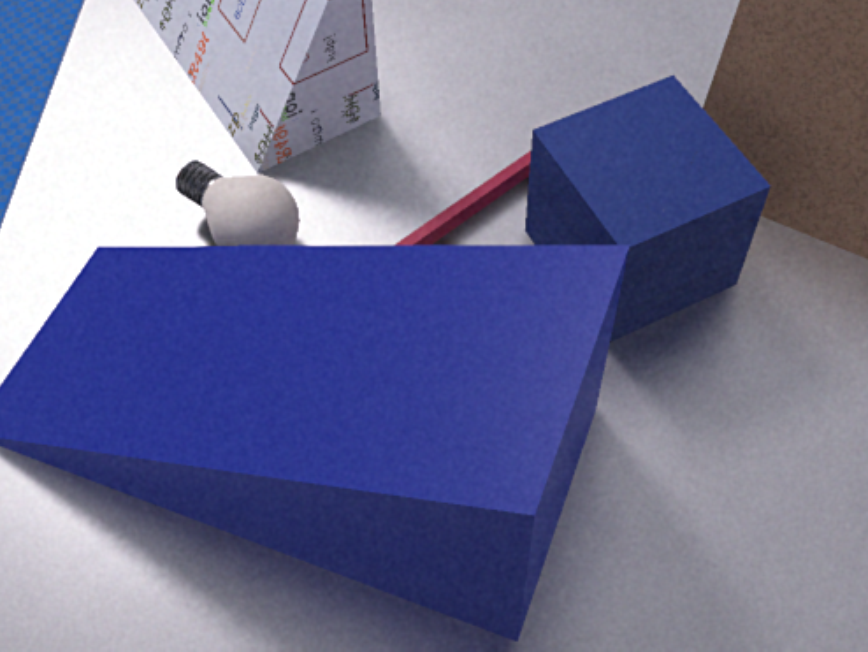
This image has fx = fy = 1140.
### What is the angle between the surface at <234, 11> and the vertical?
Approximately 29 degrees

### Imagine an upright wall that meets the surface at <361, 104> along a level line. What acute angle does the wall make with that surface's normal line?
Approximately 90 degrees

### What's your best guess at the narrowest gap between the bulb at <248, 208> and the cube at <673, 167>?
Approximately 7.7 cm

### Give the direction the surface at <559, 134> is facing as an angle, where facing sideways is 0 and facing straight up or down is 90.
Approximately 90 degrees

